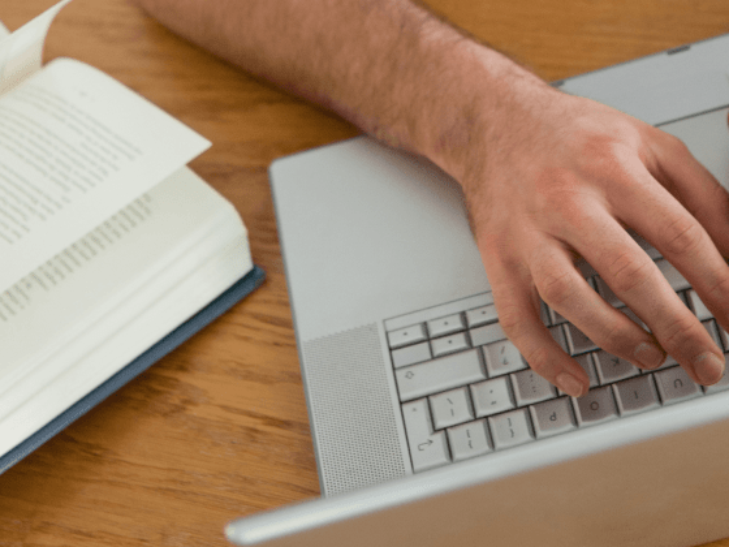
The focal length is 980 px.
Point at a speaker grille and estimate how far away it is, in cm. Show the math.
Location: (352, 410)
Edges: (340, 332), (362, 486)
Size in pixels = √((362 − 340)² + (486 − 332)²) = 156 px
True size ≈ 7.2 cm
Distance = focal length × true size / size in pixels = 980 × 7.2 / 156 = 45.2 cm
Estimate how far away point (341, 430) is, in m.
0.455
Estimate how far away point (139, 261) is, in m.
0.484
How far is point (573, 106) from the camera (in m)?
0.484
